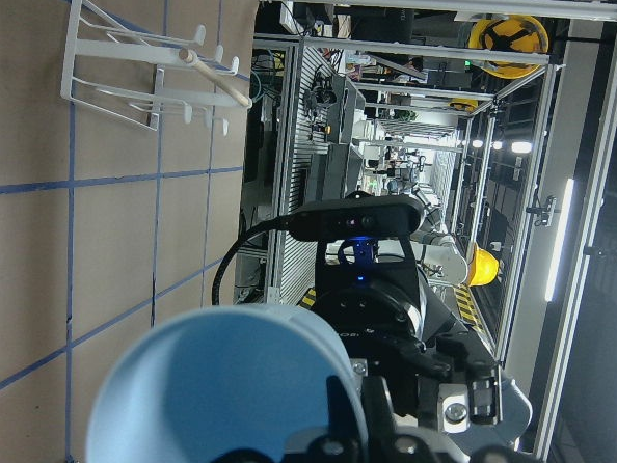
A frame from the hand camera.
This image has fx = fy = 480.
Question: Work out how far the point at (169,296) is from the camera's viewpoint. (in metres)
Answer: 1.022

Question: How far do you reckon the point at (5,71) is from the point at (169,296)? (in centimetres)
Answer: 57.8

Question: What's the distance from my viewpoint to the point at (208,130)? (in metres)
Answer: 1.097

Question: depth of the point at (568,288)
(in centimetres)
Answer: 123.7

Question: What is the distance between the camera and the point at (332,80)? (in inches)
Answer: 94.6

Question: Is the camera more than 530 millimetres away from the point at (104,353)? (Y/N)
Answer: Y

